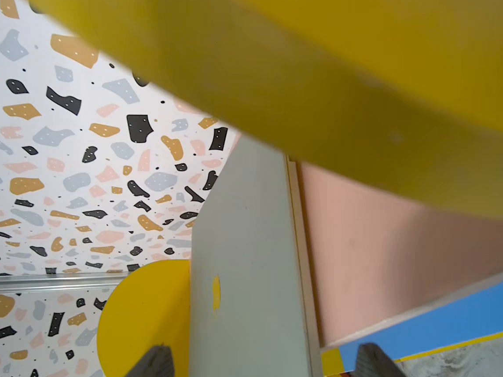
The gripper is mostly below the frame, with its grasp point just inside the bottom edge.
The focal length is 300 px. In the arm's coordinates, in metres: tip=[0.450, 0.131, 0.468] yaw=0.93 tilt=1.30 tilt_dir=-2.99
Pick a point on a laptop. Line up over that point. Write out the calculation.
Laptop: at (251, 294)
Spot straight below the gripper: (349, 352)
Gap right in the picture ≈ -0.107 m
Gap up in the picture ≈ 0.015 m
Picture right, in the arm's axes = (cos(yaw), sin(yaw)) = (cos(0.93), sin(0.93)) = (0.598, 0.802)
Picture up, in the arm's axes = (-sin(yaw), cos(yaw)) = (-0.802, 0.598)
Move = gap right × picture right + gap up × picture up = -0.107 × (0.598, 0.802) + 0.015 × (-0.802, 0.598) = (-0.076, -0.077) m
Goal = tip + move = (0.450, 0.131) + (-0.076, -0.077) = (0.374, 0.054) m
Length of the move = √((-0.076)² + (-0.077)²) = 0.108 m
Lined up before moving (within 0.02 m)? 0.108 ≥ 0.02, so no
